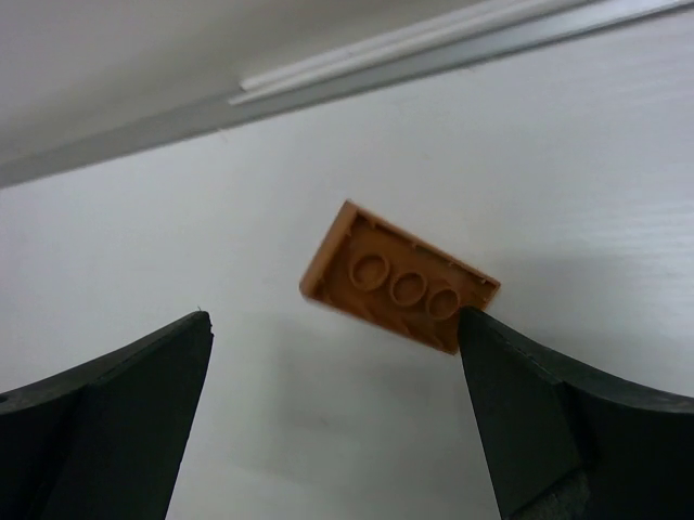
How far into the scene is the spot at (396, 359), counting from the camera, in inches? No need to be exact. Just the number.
7

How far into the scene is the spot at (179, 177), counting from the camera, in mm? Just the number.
244

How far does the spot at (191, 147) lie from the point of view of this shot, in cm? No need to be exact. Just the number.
24

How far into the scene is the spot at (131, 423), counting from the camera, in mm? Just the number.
94

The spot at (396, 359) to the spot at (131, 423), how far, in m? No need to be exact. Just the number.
0.10

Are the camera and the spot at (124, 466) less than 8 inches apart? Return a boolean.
True

